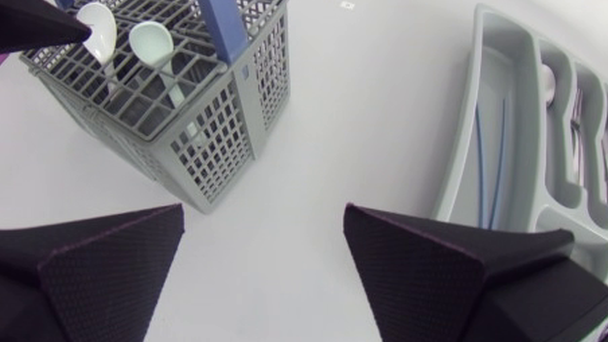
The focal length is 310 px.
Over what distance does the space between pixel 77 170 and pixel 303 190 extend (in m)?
0.23

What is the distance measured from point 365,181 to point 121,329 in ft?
0.73

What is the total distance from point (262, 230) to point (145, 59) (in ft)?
0.50

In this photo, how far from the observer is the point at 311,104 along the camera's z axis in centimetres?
29.4

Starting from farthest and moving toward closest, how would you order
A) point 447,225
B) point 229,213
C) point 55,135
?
point 55,135, point 229,213, point 447,225

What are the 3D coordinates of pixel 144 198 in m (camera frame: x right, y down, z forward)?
(-0.141, 0.028, 0.247)

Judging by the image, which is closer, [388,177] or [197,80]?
[197,80]

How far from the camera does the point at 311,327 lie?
0.673ft

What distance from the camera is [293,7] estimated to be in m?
0.37

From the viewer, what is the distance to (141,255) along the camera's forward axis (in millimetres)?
70

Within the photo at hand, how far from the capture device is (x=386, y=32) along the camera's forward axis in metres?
0.35

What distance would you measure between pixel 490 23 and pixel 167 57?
14.42 inches

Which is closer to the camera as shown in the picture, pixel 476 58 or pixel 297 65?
pixel 476 58

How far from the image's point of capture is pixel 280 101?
0.26 meters

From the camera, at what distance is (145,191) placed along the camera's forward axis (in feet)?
0.82

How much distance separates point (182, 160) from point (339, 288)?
0.476 ft

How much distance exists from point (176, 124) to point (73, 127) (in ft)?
0.81

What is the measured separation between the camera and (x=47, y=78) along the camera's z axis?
16.2 centimetres

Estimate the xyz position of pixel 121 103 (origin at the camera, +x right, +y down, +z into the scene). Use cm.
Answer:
(-10.2, -3.6, 14.7)

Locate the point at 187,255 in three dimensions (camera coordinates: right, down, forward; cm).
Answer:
(-9.1, 7.0, 22.7)

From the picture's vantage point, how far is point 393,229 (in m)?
0.08

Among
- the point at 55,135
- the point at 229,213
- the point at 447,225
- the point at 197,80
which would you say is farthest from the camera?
the point at 55,135

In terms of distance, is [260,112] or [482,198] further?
[482,198]
